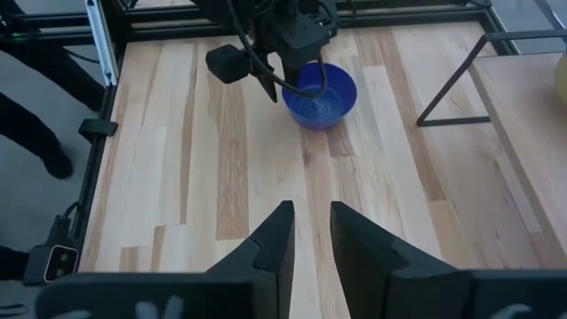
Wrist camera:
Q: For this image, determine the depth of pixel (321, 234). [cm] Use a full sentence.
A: The distance from the camera to pixel (321, 234) is 40.1 centimeters.
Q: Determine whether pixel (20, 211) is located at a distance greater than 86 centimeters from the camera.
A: yes
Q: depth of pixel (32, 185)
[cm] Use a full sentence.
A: The estimated depth of pixel (32, 185) from the camera is 125.9 centimeters.
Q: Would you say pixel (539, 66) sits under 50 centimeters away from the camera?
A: yes
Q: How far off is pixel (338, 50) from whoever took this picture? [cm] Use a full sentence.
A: Relative to the camera, pixel (338, 50) sits at a depth of 55.5 centimeters.
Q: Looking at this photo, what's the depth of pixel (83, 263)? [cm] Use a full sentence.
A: The camera is separated from pixel (83, 263) by 38.2 centimeters.
